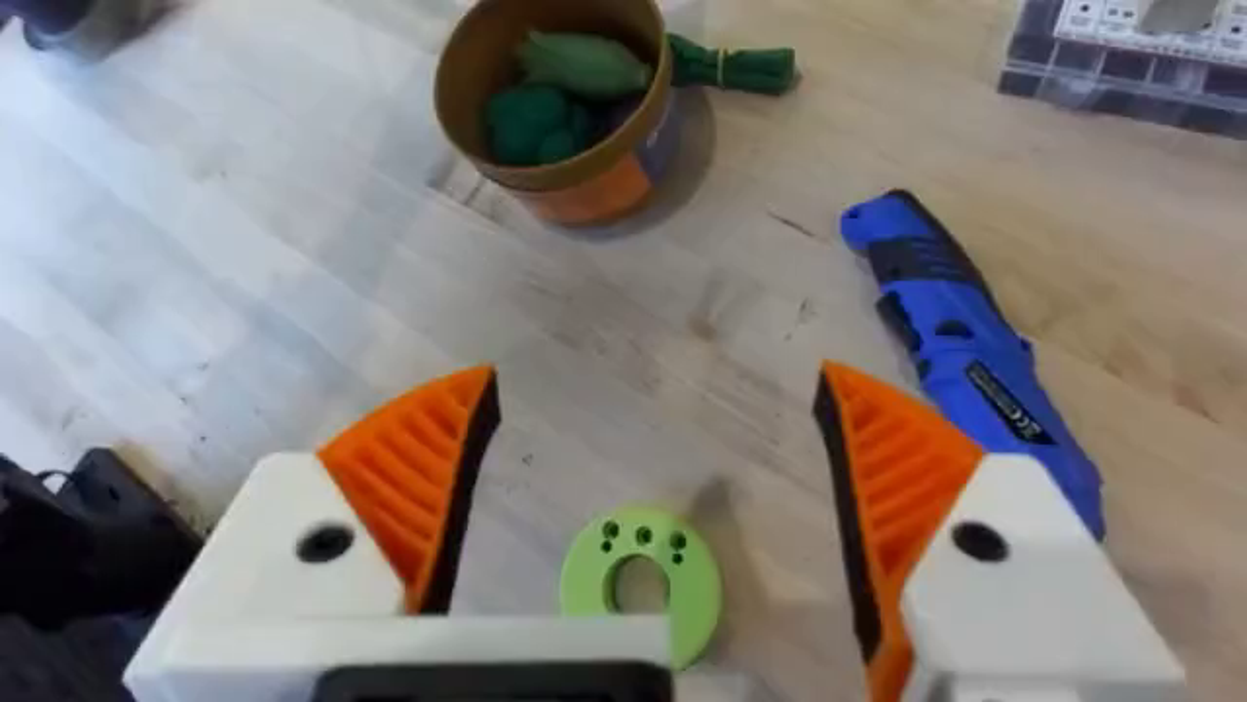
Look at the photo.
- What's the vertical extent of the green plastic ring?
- 0.020 m.
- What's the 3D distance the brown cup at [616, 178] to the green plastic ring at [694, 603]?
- 0.236 m.
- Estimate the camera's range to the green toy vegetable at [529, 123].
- 0.425 m.
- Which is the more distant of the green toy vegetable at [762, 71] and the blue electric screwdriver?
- The green toy vegetable.
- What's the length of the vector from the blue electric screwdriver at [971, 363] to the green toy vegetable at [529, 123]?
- 0.278 m.
